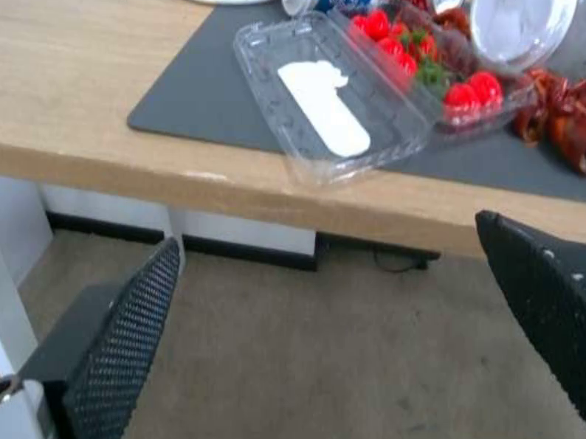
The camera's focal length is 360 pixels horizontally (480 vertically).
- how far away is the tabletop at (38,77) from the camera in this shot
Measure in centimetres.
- 29.8 cm
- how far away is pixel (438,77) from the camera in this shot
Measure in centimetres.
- 30.3 cm
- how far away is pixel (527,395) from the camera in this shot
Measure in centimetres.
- 94.8 cm
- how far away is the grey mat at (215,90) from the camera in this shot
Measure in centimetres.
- 29.8 cm
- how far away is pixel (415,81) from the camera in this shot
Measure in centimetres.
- 26.2 cm
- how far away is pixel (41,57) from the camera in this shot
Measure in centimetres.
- 32.0 cm
